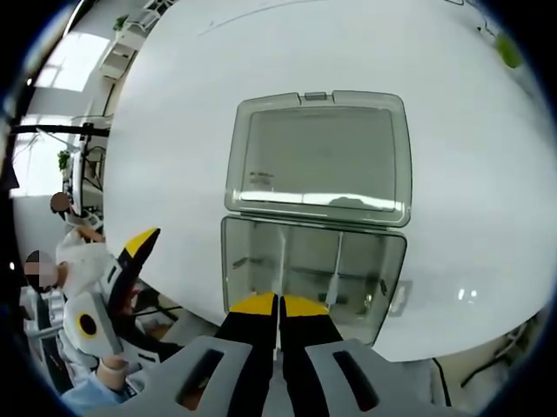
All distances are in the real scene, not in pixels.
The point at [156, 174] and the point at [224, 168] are 16.4 cm apart.
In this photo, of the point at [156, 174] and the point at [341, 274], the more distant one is the point at [156, 174].
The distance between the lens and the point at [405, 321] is 15.0 cm.
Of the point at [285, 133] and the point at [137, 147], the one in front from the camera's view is the point at [285, 133].
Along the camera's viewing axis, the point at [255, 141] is 16.8 cm out.
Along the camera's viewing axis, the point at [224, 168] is 21.6 cm out.
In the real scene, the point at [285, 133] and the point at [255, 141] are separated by 3.0 cm, point to point.
